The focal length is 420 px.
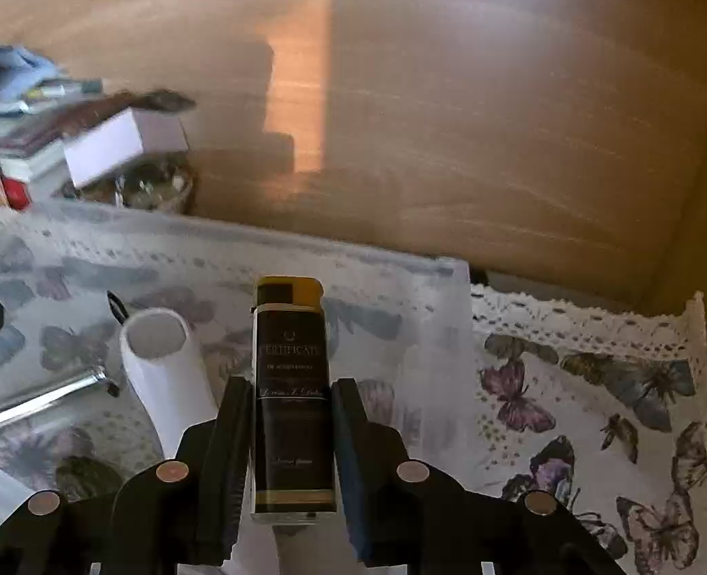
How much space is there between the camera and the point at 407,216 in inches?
13.01

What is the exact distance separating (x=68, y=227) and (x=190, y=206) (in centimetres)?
11.5

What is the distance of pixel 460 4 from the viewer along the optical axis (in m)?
0.23

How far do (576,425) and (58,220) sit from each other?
366 mm

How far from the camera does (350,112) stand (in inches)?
11.29

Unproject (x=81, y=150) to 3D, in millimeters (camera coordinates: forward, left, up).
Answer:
(246, 192, 101)

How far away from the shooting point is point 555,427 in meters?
0.21

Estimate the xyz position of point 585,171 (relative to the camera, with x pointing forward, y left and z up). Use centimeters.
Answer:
(28.0, -18.1, 8.7)

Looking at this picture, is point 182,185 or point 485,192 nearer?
point 182,185

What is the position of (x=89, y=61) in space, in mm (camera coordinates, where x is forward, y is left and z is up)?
(271, 218, 199)

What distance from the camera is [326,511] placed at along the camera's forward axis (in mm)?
96

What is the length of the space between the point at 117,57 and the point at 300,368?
314 millimetres

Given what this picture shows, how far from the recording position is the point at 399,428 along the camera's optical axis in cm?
20.5

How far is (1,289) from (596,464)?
40.0 cm

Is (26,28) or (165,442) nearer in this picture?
(165,442)

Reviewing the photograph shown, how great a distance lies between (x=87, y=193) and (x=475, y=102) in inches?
11.46

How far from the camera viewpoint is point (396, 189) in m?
0.32

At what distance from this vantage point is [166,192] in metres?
0.28

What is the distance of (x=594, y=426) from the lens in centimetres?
21.2

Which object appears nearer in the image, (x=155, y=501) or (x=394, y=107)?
(x=155, y=501)

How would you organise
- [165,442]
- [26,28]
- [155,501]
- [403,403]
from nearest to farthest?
[155,501] → [165,442] → [403,403] → [26,28]

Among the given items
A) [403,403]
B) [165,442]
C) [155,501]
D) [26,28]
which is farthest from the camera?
[26,28]
